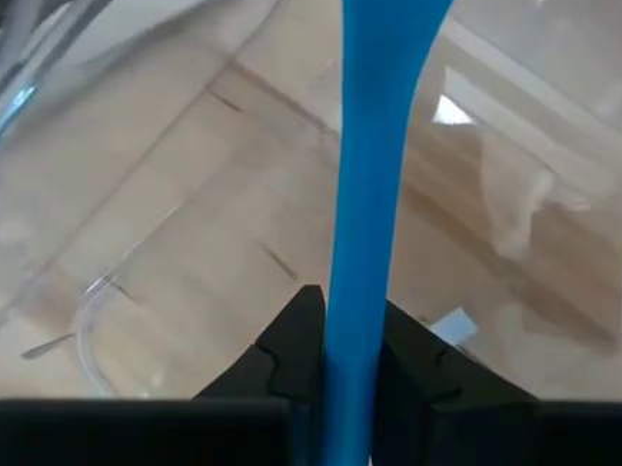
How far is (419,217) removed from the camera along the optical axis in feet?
0.480

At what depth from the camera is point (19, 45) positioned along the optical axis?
164 millimetres

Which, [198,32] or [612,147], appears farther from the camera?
[198,32]

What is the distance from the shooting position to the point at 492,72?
13.5cm

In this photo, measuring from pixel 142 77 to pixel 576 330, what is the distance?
0.162 m

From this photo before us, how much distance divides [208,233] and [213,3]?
7.7 cm

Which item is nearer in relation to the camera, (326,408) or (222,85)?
(326,408)

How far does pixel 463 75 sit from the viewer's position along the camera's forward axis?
0.137 metres

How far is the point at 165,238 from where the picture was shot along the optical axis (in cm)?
16.8

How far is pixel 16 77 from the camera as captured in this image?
0.168 meters

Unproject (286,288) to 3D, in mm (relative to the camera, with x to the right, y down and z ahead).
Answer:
(-9, 19, 160)

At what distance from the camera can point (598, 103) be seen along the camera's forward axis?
131 mm

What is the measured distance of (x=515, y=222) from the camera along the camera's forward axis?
0.460 ft

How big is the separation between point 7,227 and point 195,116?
94 mm

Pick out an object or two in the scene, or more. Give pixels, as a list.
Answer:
- blue spoon [362,139]

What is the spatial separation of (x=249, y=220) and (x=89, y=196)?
6.5 centimetres

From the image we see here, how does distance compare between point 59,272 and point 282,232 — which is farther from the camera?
point 59,272

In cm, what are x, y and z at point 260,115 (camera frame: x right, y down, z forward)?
(-1.7, -3.9, 15.3)
